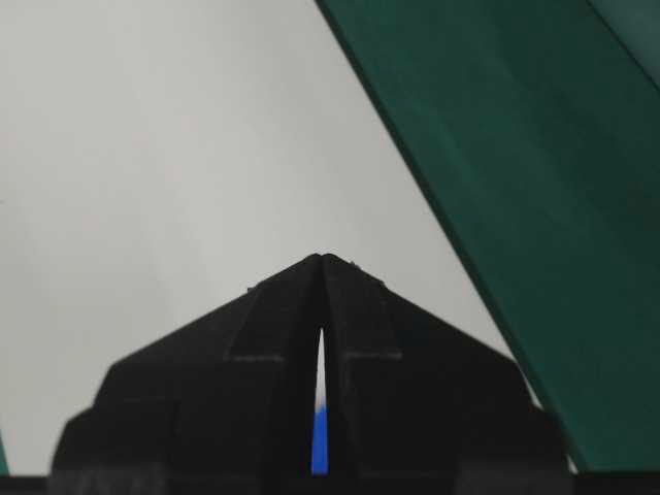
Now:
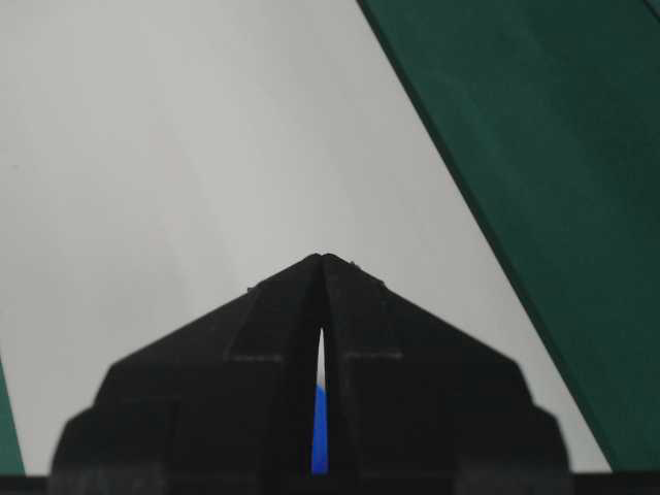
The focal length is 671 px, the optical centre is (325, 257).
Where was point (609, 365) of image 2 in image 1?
[577, 376]
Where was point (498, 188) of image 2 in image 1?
[469, 206]
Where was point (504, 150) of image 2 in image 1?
[475, 169]
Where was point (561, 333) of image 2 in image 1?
[531, 346]
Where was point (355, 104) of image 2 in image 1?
[330, 128]
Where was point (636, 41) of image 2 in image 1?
[600, 62]
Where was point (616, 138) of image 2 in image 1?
[581, 157]
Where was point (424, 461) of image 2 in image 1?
on the gripper
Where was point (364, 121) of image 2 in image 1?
[339, 144]
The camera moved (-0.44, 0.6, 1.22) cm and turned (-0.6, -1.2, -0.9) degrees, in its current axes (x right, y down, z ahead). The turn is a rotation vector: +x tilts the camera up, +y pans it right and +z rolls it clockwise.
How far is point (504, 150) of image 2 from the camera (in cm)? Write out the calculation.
Same point in image 1: (475, 169)
Lens distortion: small
Corrected for the turn = (475, 169) rotated by (0.6, 1.2, 0.9) degrees = (491, 164)
Shift in y = 164 - 150 = 14 px
Pixels from centre = 164 - 257 = -93 px
Depth = (focal length * move down - pixels from centre * move ahead) / shift = (671 * 0.6 - (-93) * 1.22) / 14 = (402.6 - (-113.46)) / 14 = 516.06 / 14 = 36.9 cm
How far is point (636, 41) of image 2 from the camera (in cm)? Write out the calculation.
Same point in image 1: (600, 62)
Lens distortion: small
Corrected for the turn = (600, 62) rotated by (0.6, 1.2, 0.9) degrees = (621, 57)
Shift in y = 57 - 41 = 16 px
Pixels from centre = 57 - 257 = -200 px
Depth = (focal length * move down - pixels from centre * move ahead) / shift = (671 * 0.6 - (-200) * 1.22) / 16 = (402.6 - (-244)) / 16 = 646.6 / 16 = 40.4 cm
